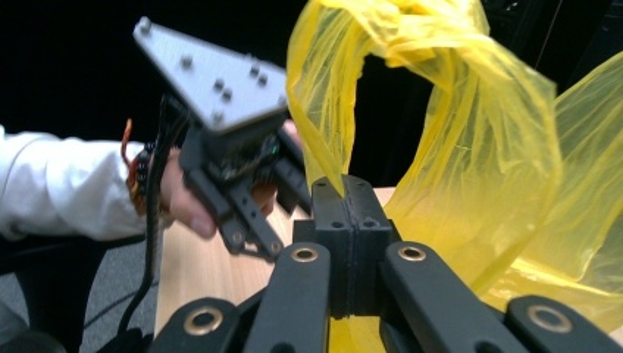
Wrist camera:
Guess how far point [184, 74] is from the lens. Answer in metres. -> Close to 0.164 m.
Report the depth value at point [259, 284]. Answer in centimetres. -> The camera is 39.1 cm from point [259, 284].
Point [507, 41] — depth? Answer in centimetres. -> 127.4 cm from the camera.
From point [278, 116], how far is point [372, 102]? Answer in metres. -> Around 1.192 m, point to point.
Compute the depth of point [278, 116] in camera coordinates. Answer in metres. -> That's 0.195 m.
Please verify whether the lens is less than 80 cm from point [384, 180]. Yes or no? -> no
